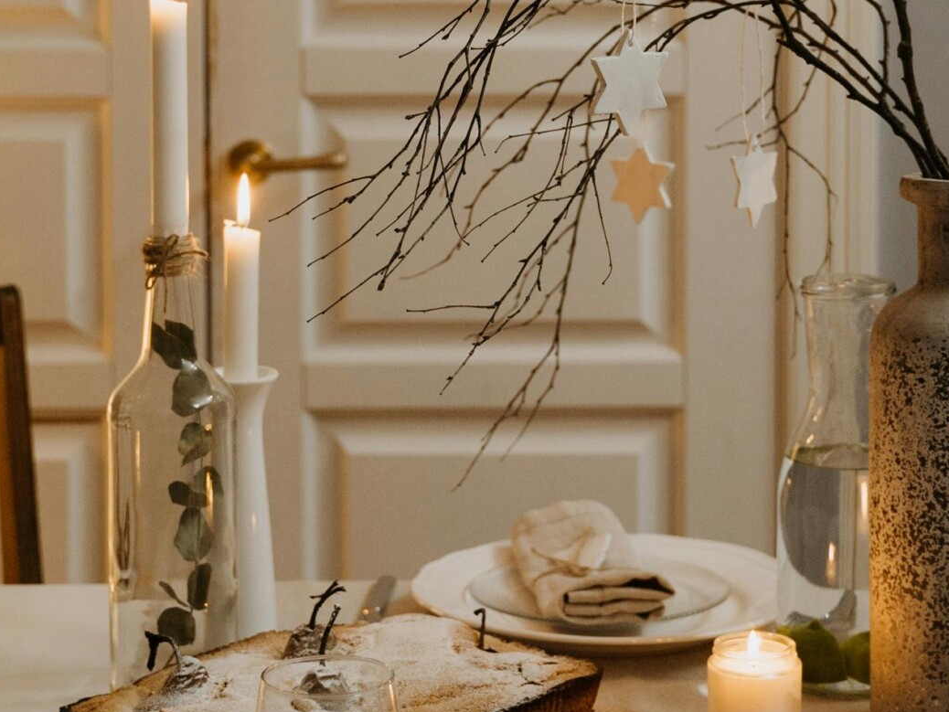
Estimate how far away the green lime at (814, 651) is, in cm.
106.7
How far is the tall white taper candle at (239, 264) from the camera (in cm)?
111.2
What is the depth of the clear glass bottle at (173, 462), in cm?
102.6
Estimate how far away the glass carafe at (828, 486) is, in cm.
107.2
